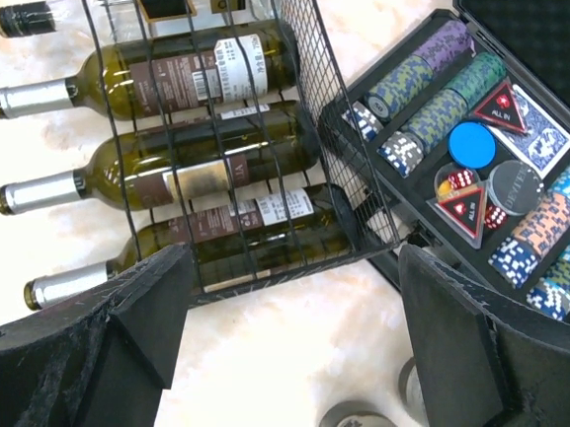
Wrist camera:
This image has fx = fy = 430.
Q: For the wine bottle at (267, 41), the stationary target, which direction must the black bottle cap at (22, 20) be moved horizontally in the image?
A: right
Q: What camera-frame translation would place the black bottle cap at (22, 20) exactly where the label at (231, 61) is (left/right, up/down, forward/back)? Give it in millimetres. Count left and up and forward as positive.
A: [-204, -42, -2]
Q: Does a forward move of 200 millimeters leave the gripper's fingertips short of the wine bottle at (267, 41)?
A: yes
